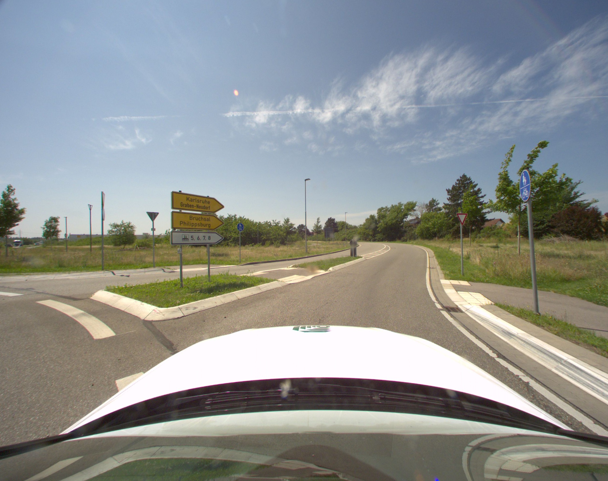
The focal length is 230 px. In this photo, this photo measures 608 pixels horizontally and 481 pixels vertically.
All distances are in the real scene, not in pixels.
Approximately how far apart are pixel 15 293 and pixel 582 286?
56.9 feet

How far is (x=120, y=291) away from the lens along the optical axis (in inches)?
242

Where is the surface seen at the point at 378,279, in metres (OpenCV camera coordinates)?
(2.84, 1.58, 9.16)

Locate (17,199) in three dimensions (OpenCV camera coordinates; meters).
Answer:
(-20.57, -2.76, 16.07)

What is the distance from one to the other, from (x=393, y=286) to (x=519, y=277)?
512cm

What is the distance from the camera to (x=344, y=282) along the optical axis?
28.0ft

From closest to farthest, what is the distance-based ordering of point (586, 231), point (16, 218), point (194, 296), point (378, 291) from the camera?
point (194, 296) → point (378, 291) → point (16, 218) → point (586, 231)

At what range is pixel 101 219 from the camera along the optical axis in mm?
11097

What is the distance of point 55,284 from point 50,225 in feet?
155

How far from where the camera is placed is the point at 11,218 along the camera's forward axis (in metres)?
15.6

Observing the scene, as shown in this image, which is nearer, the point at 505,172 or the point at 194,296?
the point at 194,296

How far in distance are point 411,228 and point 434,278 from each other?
2447 inches

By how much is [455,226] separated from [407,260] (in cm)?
3894

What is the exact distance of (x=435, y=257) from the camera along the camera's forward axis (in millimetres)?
18616

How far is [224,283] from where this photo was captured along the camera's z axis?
704cm

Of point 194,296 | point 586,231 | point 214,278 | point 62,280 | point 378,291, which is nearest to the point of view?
point 194,296

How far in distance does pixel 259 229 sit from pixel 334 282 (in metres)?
53.0

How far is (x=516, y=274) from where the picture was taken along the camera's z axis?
8.70 meters

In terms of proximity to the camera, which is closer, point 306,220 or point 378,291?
point 378,291

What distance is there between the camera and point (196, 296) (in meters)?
5.49

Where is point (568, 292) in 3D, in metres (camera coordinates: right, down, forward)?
(7.66, 1.53, 6.68)

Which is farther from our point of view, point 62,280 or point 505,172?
point 505,172

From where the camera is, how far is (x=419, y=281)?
868cm
